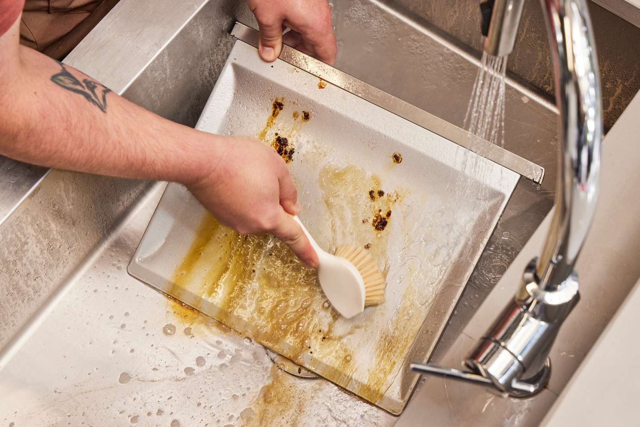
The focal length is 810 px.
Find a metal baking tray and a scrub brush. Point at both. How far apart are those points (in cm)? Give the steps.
Metal baking tray: pixel (333, 213), depth ≈ 109.9 cm
Scrub brush: pixel (348, 277), depth ≈ 102.9 cm
Offset across the image ≈ 8.3 cm
Depth offset = 109.9 - 102.9 = 7.0 cm
Total distance = √(offset across the image² + depth offset²) = √(8.3² + 7.0²) = 10.9 cm
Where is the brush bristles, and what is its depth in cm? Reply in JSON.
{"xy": [365, 272], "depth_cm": 105.1}
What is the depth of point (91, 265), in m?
1.137
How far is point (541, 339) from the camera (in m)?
0.742
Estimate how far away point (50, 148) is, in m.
0.903
